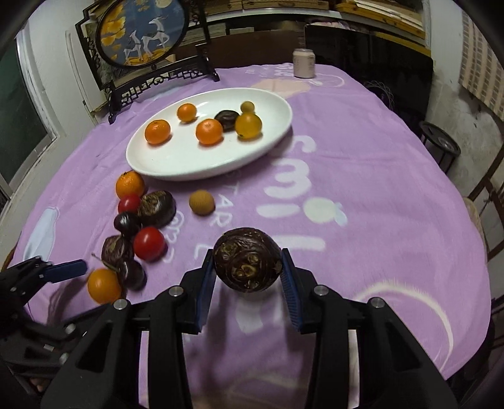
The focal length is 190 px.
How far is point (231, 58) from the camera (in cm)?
97.3
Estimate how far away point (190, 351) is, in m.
0.109
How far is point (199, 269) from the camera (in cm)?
9.4
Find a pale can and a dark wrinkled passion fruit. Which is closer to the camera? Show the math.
Pale can: at (304, 63), depth ≈ 41.6 cm
Dark wrinkled passion fruit: at (246, 263), depth ≈ 9.6 cm
Comparison: 9.6 < 41.6
Answer: dark wrinkled passion fruit
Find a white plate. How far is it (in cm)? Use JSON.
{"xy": [176, 163], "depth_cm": 24.3}
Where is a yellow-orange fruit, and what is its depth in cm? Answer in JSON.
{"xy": [103, 285], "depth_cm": 12.3}
